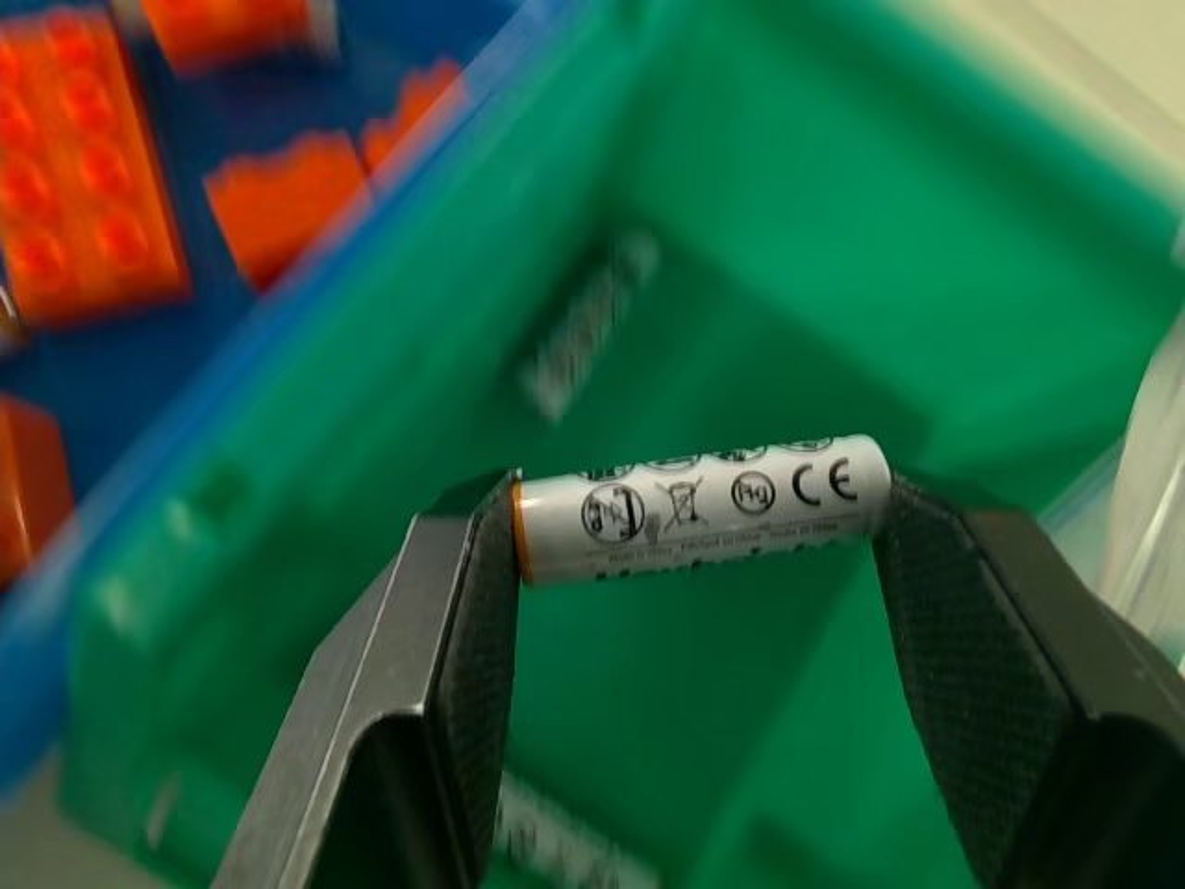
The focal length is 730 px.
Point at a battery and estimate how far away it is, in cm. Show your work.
Location: (747, 500)
Endpoints: (515, 536), (889, 484)
Size in pixels = sqrt((889 - 515)^2 + (536 - 484)^2) = 378 px
True size ≈ 4.8 cm
Distance = focal length * true size / size in pixels = 730 * 4.8 / 378 = 9.3 cm
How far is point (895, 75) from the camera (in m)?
0.122
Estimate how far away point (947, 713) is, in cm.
7.4
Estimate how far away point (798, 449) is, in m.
0.094
